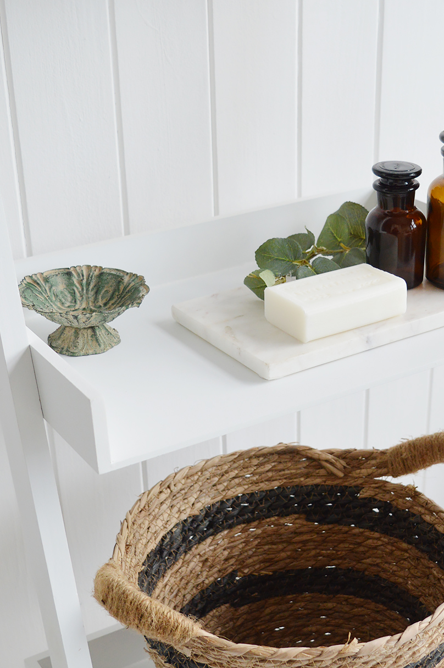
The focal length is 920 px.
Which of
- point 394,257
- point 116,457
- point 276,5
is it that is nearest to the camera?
point 116,457

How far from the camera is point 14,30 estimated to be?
2.77 ft

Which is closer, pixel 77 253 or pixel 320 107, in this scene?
pixel 77 253

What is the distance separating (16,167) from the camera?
88 centimetres

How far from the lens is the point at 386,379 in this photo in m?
0.72

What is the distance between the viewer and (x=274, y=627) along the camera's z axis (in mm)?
992

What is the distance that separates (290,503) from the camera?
0.95 meters

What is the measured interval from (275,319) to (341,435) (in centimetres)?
45

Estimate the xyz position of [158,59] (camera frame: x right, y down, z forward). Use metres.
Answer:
(-0.06, -0.27, 0.92)

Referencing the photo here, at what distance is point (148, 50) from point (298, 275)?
0.27 metres

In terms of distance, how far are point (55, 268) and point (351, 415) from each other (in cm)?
49

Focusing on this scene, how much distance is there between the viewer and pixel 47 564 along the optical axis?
27.9 inches

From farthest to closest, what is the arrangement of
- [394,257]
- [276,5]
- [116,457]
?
[276,5] → [394,257] → [116,457]

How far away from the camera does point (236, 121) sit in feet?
3.21

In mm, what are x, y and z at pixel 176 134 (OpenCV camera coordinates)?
(-46, -200, 950)

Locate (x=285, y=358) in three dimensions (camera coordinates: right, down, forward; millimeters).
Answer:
(49, 19, 710)

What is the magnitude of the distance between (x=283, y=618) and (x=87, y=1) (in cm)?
66

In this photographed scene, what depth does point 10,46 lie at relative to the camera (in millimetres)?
847

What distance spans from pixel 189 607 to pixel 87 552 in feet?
0.56

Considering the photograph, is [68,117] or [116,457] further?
[68,117]

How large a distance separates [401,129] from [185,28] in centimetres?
30

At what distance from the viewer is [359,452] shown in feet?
3.02

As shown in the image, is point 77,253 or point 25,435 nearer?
point 25,435
